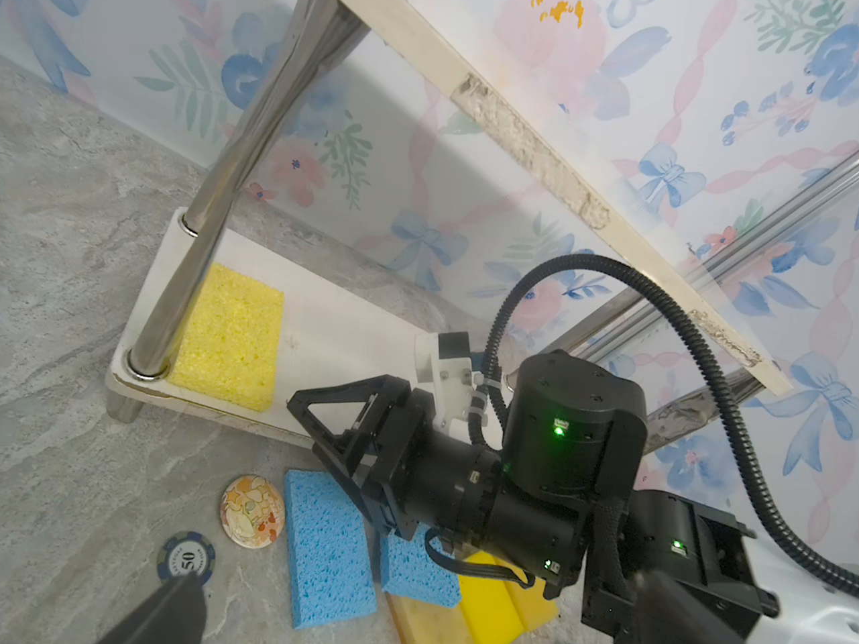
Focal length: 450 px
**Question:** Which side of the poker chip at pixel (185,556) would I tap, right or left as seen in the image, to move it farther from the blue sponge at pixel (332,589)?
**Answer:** right

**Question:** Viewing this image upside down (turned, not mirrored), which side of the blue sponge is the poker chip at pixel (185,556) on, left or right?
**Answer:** right

